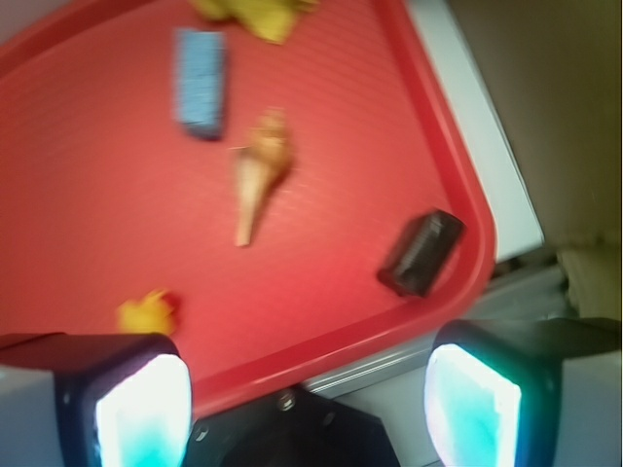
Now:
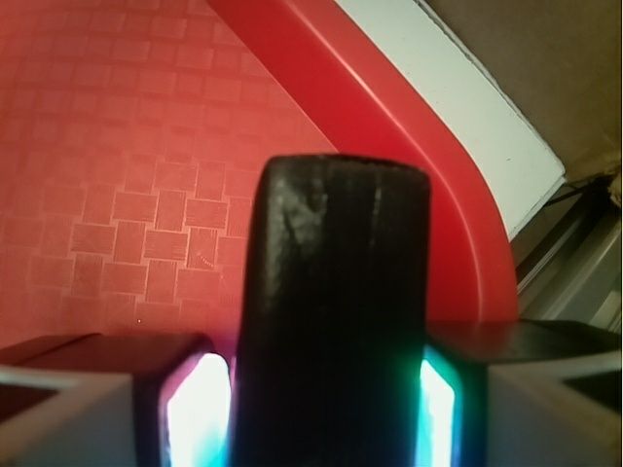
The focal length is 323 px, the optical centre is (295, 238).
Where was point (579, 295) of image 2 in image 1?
[517, 286]
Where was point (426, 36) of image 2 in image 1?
[498, 154]
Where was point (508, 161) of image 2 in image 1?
[512, 222]
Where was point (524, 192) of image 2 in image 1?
[514, 238]
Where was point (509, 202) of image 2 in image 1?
[505, 240]
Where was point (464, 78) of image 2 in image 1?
[508, 179]
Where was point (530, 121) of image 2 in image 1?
[532, 208]
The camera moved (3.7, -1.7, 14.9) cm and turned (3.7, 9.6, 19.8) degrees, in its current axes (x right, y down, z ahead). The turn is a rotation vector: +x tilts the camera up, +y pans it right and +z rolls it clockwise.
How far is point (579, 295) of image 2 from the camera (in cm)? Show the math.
Same point in image 1: (517, 286)
Lens distortion: too large to triangulate
Depth by eye ≈ 8.8 cm
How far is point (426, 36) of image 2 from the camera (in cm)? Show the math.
Same point in image 1: (498, 154)
Lens distortion: too large to triangulate
Depth by eye ≈ 10.8 cm
